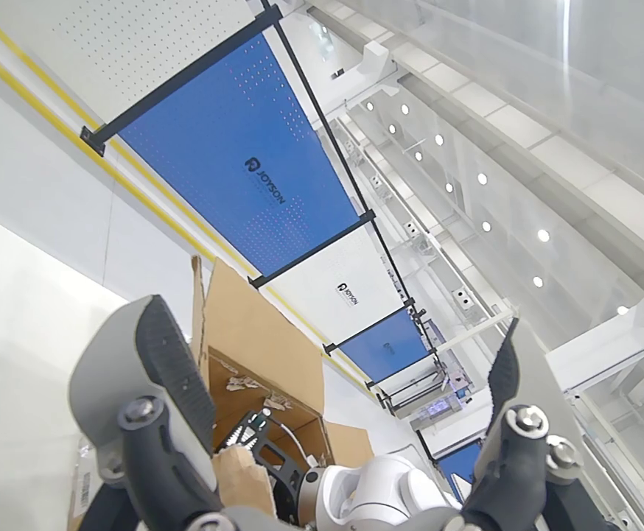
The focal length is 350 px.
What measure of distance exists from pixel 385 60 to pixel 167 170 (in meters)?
6.537

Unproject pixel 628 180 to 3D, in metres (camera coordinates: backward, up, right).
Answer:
(-4.736, 1.230, 4.305)

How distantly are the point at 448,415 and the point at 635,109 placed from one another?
4954mm

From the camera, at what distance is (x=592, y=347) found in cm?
436.6

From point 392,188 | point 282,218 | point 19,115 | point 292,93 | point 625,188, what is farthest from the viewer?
point 392,188

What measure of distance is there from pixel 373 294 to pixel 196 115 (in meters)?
2.092

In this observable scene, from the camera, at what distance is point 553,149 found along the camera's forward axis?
213.13 inches

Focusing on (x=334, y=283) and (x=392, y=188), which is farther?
(x=392, y=188)

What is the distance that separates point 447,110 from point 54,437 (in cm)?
803.5

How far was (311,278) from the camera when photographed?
3.055 metres

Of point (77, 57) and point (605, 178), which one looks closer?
point (77, 57)

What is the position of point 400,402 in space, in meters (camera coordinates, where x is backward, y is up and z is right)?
(-4.985, -2.029, 1.167)

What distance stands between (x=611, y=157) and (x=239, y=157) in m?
5.409

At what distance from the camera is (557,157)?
5.325 metres

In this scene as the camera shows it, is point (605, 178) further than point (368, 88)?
No

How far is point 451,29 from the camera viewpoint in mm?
6288

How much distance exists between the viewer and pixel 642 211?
4447mm

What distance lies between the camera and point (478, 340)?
20.798 feet

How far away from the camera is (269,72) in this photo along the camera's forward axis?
2.005m

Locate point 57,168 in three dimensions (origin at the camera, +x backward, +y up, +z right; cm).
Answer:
(-164.0, 43.7, -118.9)

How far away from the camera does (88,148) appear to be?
194.1 cm

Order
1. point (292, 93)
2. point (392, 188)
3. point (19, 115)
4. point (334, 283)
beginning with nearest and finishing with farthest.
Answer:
point (19, 115) → point (292, 93) → point (334, 283) → point (392, 188)

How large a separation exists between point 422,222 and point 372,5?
4.415m
